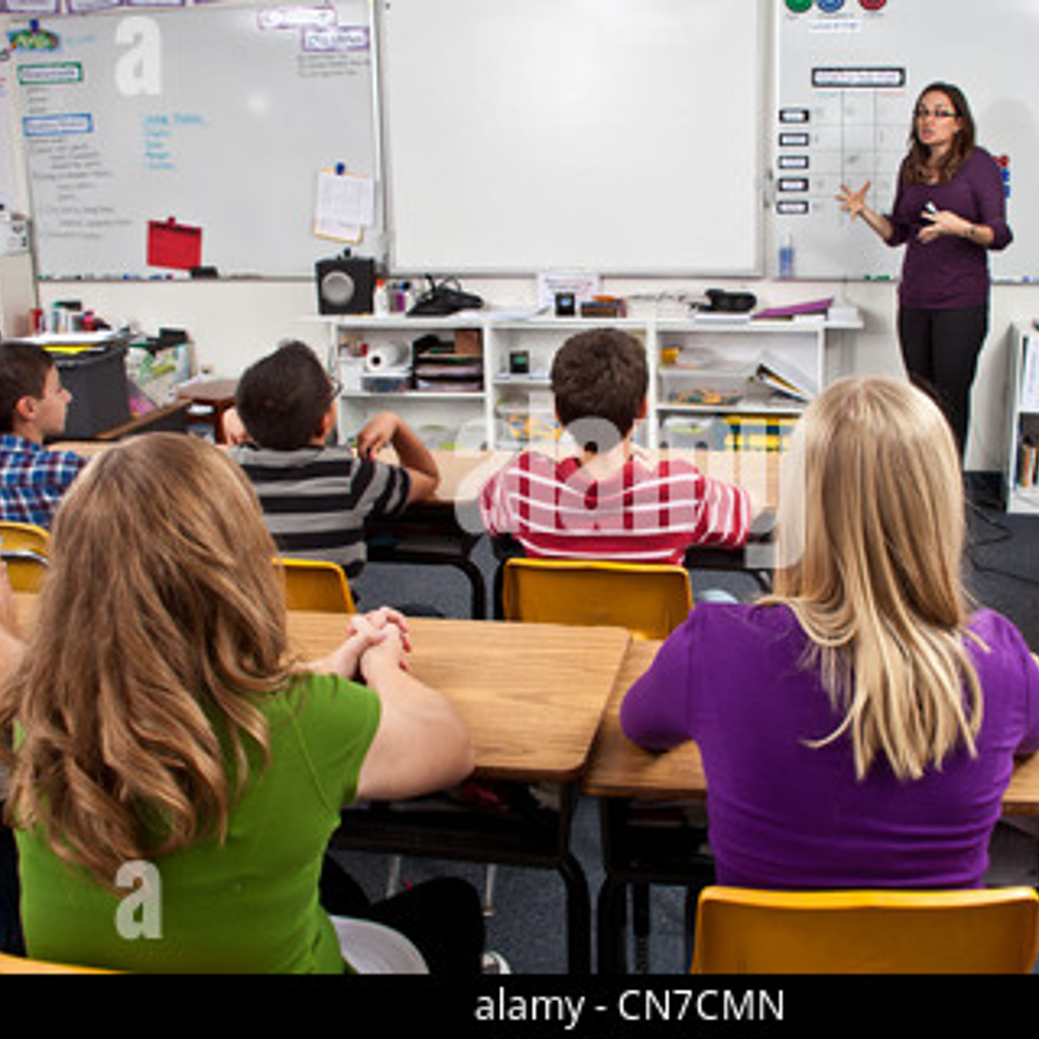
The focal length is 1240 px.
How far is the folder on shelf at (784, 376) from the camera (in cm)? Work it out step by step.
Opposite edges: (757, 363), (813, 397)
Actual span ≈ 27.0 cm
Span in pixels = √((813 − 757)² + (397 − 363)²) = 66 px
Depth = focal length × actual span ÷ span in pixels = 1240 × 27.0 ÷ 66 = 507.3 cm
